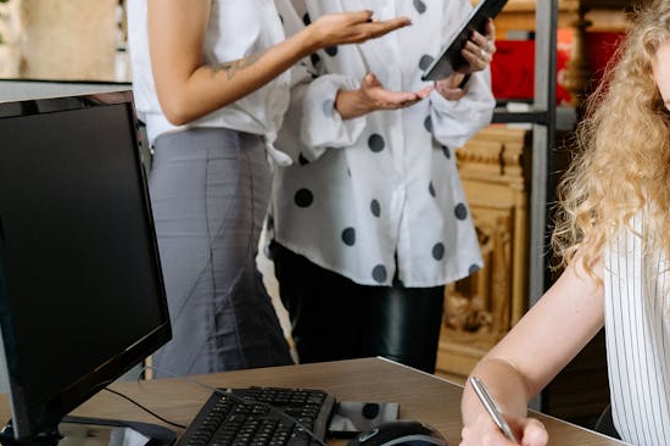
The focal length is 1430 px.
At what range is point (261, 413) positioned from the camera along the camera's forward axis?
157 cm

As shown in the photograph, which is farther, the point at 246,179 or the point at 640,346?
the point at 246,179

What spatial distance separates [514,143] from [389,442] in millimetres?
3839

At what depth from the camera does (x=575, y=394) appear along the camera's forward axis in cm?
465

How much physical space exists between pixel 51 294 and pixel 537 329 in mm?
600

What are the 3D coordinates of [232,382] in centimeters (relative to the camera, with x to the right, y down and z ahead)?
(-13, 20, 179)

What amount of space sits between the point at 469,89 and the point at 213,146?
2.34 ft

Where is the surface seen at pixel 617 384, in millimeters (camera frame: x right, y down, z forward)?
(341, 194, 1737)

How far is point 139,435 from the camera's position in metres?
1.49

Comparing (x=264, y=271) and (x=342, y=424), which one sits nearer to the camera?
(x=342, y=424)

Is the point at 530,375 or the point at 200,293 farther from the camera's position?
the point at 200,293

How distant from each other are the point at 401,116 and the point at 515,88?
3.66 ft

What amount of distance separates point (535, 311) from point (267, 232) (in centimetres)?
126

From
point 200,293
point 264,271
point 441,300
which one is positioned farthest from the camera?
point 264,271

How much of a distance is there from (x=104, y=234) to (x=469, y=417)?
1.41 ft

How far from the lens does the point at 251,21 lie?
231cm

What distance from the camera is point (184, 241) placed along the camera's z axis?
7.24 feet

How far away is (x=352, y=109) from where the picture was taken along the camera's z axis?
8.60ft

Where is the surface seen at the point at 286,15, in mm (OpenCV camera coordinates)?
(-92, -396, 2708)

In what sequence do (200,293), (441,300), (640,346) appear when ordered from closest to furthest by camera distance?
(640,346) → (200,293) → (441,300)

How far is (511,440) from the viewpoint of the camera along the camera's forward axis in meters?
1.35

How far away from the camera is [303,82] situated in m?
2.66

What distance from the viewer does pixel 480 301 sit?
17.9ft
